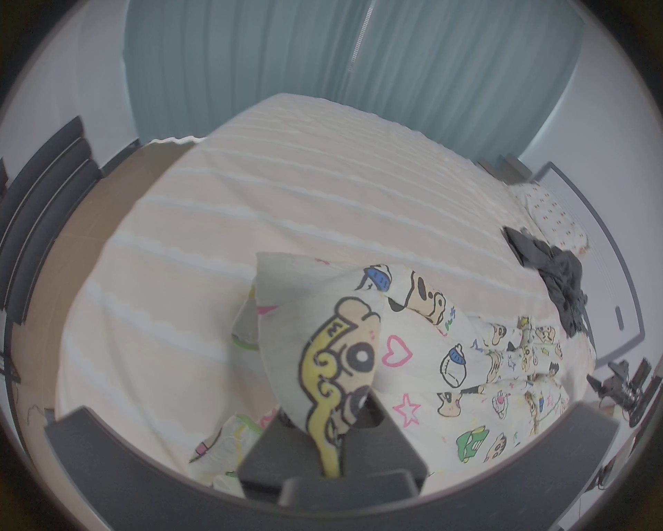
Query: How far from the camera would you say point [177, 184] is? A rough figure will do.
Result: 0.21 meters
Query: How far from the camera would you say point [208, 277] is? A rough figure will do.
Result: 0.16 meters
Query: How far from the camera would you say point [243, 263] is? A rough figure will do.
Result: 0.17 meters
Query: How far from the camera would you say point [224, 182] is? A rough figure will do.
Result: 0.23 meters
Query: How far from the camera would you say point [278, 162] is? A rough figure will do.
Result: 0.29 meters
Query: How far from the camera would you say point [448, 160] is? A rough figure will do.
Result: 0.64 meters
